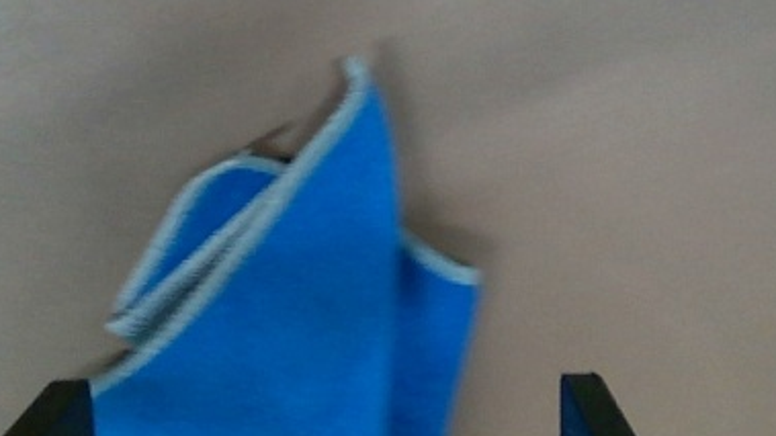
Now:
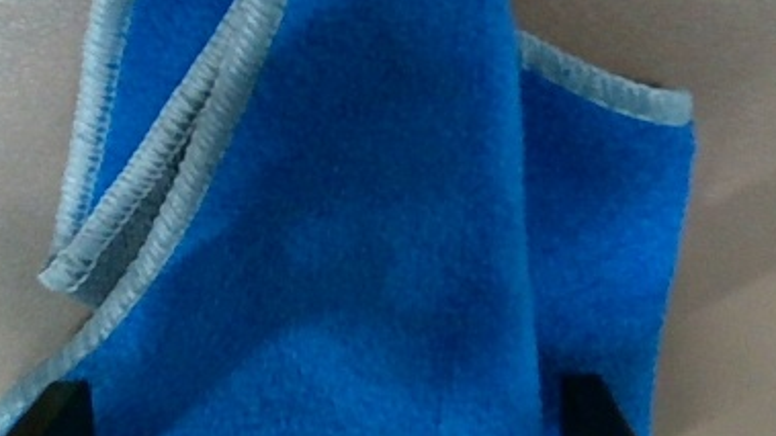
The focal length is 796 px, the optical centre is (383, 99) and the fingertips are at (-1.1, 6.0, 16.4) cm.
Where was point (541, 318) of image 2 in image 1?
[390, 378]
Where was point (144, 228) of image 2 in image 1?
[180, 304]
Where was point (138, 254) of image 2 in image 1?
[172, 319]
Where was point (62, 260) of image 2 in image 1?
[124, 317]
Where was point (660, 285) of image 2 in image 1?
[453, 369]
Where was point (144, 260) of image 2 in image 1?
[175, 324]
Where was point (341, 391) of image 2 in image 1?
[282, 401]
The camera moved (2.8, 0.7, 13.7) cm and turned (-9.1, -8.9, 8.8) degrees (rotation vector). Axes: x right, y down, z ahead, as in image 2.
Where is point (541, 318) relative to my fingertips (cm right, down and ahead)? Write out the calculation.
Same point in image 1: (390, 378)
Lens distortion: small
With the camera's turn undone = (390, 378) rotated by (9.1, 8.9, -8.8) degrees = (544, 233)
Disparity in y = 233 - 318 = -85 px
Pixels from centre = 233 - 99 = 134 px
Depth = (focal length * move down - pixels from centre * move ahead) / disparity = (796 * 0.7 - 134 * 13.7) / (-85) = (557.2 - 1835.8) / (-85) = -1278.6 / (-85) = 15.0 cm
Right of the camera = (x - centre x) * depth / focal length = (541 - 383) * 15.0 / 796 = 3.0 cm
Down from the camera = (y - centre y) * depth / focal length = (318 - 99) * 15.0 / 796 = 4.1 cm
From the fingertips = (right, down, depth) - fingertips = (3.0, 4.1, 15.0) - (-1.1, 6.0, 16.4) = (4.1, -1.9, -1.4) cm
Would the fingertips close on that exact spot? no
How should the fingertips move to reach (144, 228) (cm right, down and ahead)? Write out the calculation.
Same point in image 1: (180, 304)
Lens distortion: small
With the camera's turn undone = (180, 304) rotated by (9.1, 8.9, -8.8) degrees = (334, 188)
Disparity in x = 334 - 144 = 190 px
Pixels from centre = 334 - 383 = -49 px
Depth = (focal length * move right - pixels from centre * move ahead) / disparity = (796 * 2.8 - (-49) * 13.7) / 190 = (2228.8 - (-671.3)) / 190 = 2900.1 / 190 = 15.3 cm
Right of the camera = (x - centre x) * depth / focal length = (144 - 383) * 15.3 / 796 = -4.6 cm
Down from the camera = (y - centre y) * depth / focal length = (228 - 99) * 15.3 / 796 = 2.5 cm
From the fingertips = (right, down, depth) - fingertips = (-4.6, 2.5, 15.3) - (-1.1, 6.0, 16.4) = (-3.5, -3.5, -1.1) cm
Would the fingertips close on that exact spot? no
